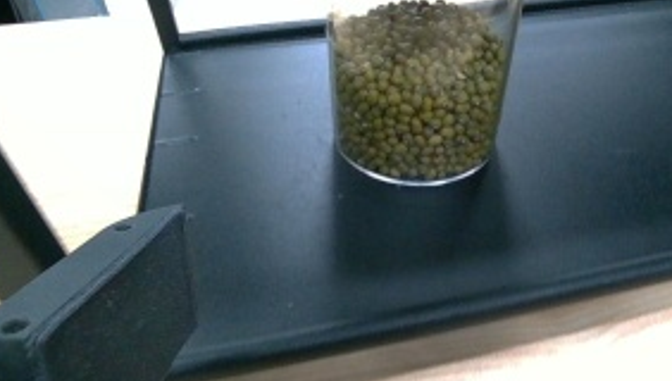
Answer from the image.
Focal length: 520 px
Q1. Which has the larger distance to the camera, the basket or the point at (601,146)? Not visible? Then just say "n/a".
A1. n/a

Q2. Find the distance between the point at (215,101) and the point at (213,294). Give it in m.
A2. Approx. 0.107 m

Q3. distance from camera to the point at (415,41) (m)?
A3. Approx. 0.153 m

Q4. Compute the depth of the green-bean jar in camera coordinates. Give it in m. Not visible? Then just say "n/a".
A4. Approx. 0.154 m

